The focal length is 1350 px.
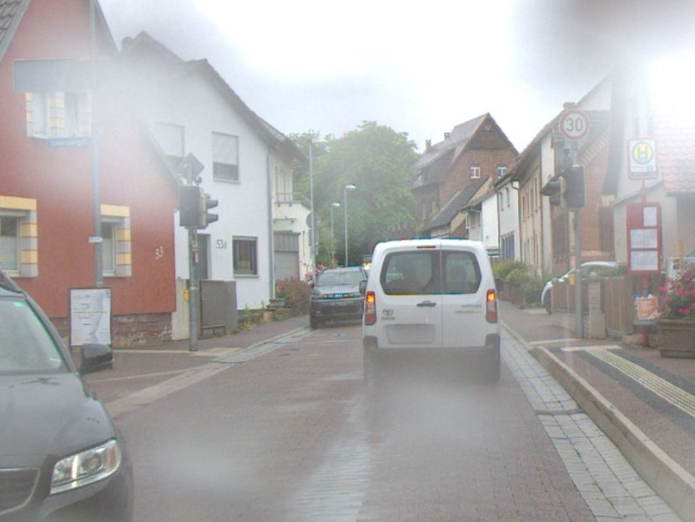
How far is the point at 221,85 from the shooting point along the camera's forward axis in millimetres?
42934

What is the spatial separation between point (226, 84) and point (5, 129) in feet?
59.1

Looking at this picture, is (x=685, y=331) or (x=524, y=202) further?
(x=524, y=202)

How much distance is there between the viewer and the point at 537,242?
6699cm

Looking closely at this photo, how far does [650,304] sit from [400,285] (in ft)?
17.8

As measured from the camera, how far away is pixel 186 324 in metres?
31.0

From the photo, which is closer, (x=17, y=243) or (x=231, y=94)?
(x=17, y=243)

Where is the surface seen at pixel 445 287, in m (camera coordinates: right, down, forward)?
(1.20, 0.32, 16.55)

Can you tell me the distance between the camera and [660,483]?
9068 mm

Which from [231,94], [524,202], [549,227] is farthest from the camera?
[524,202]

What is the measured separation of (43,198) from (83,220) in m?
1.19

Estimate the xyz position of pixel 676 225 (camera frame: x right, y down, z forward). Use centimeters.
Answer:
(627, -65, 2529)

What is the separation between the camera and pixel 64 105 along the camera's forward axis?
27.1 meters

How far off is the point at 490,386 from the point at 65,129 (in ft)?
43.6

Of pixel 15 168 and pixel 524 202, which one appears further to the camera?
pixel 524 202

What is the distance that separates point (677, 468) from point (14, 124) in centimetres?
1919

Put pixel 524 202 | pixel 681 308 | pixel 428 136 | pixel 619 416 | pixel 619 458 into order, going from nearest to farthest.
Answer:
pixel 619 458, pixel 619 416, pixel 428 136, pixel 681 308, pixel 524 202

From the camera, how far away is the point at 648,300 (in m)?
20.3

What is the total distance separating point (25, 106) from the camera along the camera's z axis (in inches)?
1024

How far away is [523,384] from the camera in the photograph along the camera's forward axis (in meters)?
16.8

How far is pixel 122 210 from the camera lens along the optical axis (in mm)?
28685

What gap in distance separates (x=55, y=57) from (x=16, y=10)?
1421 mm

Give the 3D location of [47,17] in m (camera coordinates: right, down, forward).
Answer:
(-5.73, -4.46, 26.78)
